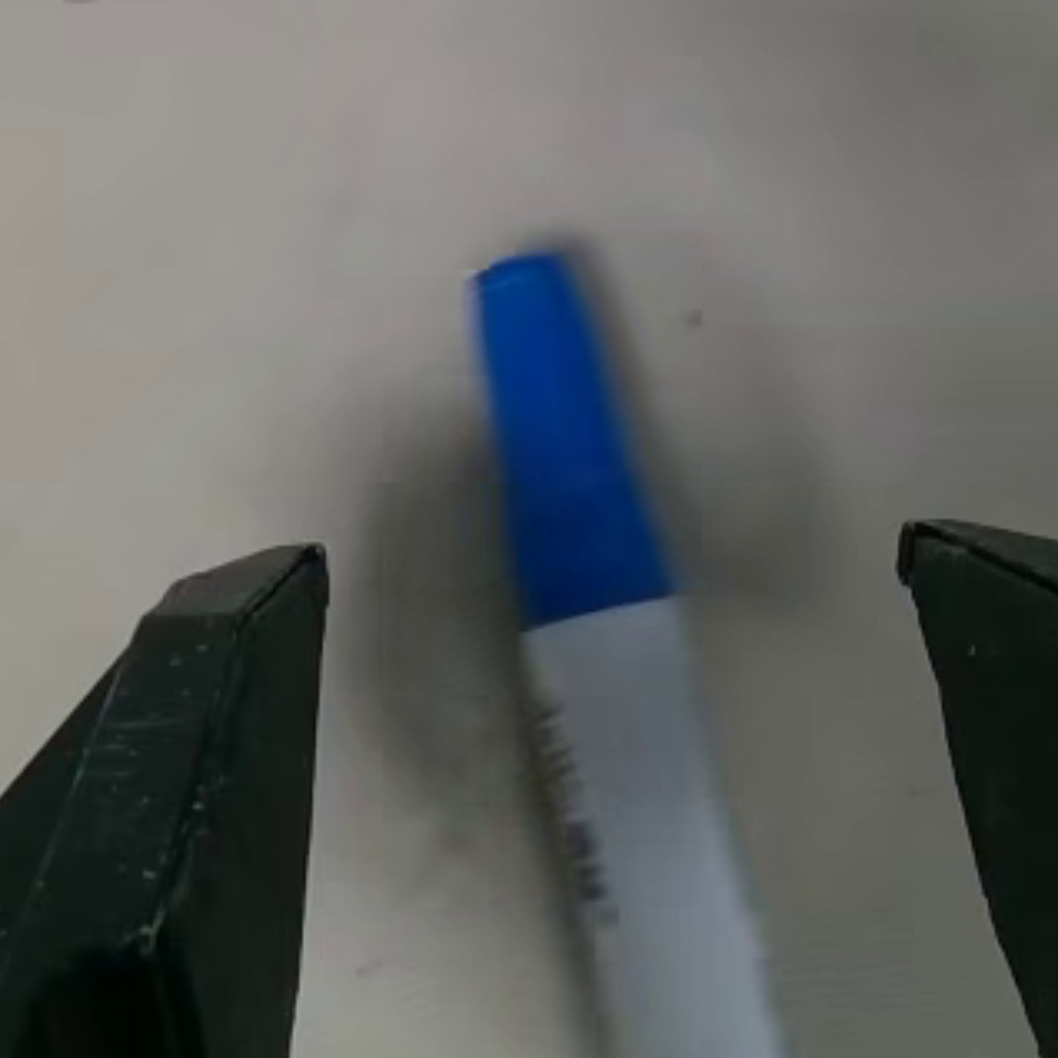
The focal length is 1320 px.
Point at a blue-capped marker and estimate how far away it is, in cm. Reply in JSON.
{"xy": [593, 593], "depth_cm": 10.7}
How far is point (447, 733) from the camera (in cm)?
12.1
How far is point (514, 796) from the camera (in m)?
0.12
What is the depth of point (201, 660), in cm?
7.8
